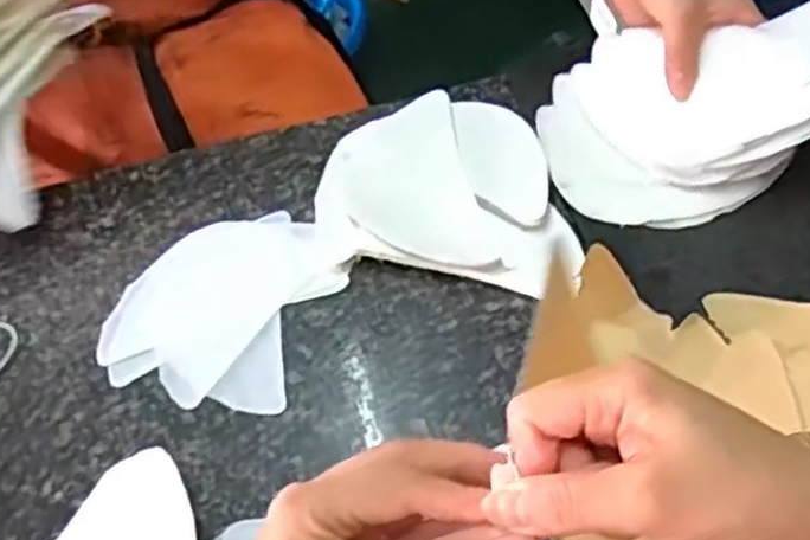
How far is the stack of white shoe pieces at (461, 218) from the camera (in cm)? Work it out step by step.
Opposite edges: (315, 227), (571, 227)
Actual size ≈ 16.6 cm
Size in the image = 571 − 315 = 256 px
Focal length ≈ 870 px
Distance = focal length × actual size ÷ size in the image = 870 × 16.6 ÷ 256 = 56.4 cm
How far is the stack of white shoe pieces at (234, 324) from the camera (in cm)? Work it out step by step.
Opposite edges: (124, 289), (343, 289)
Actual size ≈ 13.5 cm
Size in the image = 343 − 124 = 219 px
Distance = focal length × actual size ÷ size in the image = 870 × 13.5 ÷ 219 = 53.6 cm
